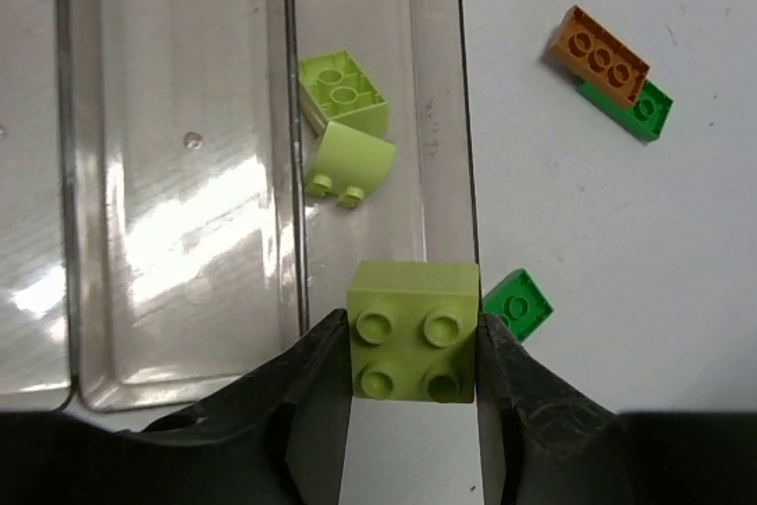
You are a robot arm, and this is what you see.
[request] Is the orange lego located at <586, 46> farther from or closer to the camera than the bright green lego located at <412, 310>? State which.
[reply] farther
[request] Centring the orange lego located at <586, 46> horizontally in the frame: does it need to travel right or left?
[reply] left
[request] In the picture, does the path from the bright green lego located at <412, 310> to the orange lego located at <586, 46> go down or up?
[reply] up
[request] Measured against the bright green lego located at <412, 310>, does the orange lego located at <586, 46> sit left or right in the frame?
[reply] right
